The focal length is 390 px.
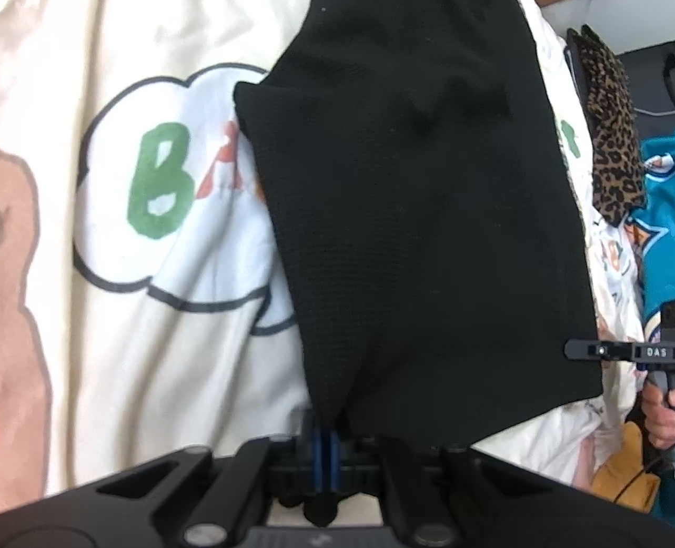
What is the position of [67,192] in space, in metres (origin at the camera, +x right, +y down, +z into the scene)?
(-0.097, -0.033, 0.114)

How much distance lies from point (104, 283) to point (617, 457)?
0.633 metres

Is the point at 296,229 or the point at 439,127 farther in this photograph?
the point at 439,127

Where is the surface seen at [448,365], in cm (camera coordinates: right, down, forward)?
(6.5, 5.2, 21.6)

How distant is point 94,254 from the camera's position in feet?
0.414

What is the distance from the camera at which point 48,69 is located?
0.106 meters

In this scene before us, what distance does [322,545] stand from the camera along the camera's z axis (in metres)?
0.049

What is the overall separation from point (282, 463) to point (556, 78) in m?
0.592

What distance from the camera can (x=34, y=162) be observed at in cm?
10.7

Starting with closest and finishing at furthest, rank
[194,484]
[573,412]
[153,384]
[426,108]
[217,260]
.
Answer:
[194,484], [153,384], [217,260], [426,108], [573,412]

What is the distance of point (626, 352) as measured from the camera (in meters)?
0.276

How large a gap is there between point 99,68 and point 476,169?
0.245 metres

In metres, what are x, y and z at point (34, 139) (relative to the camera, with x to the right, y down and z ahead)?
(-0.110, -0.056, 0.106)

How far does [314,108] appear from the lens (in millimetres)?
173

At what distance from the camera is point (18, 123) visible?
0.100 meters

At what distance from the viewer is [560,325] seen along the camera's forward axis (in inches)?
11.70

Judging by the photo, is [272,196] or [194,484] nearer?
[194,484]

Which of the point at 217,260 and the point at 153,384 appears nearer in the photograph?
the point at 153,384

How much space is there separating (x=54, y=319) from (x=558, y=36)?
31.67 inches

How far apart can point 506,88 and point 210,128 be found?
274 millimetres

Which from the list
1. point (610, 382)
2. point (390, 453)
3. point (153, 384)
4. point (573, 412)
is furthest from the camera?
point (610, 382)

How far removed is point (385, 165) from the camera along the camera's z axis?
19.4 cm

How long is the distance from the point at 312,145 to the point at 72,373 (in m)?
0.137
